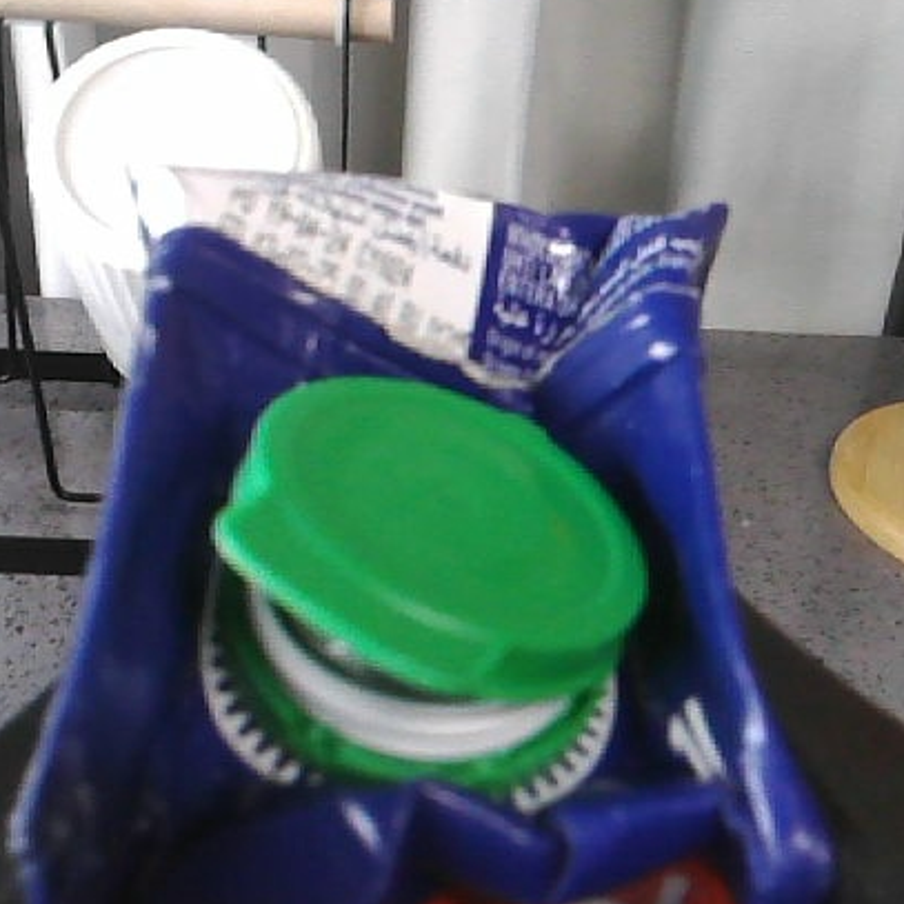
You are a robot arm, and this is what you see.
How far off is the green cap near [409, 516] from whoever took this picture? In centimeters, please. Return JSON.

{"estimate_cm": 7.4}

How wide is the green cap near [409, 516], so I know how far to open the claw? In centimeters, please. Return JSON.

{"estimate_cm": 2.9}

